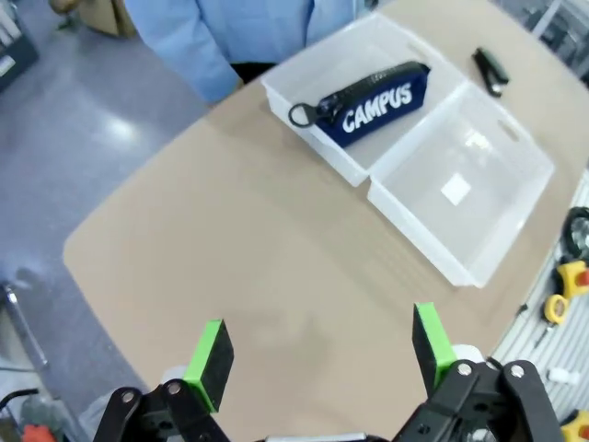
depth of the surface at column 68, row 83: 64.8 inches.
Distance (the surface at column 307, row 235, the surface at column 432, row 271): 7.7 inches.
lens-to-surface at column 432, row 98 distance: 22.1 inches.
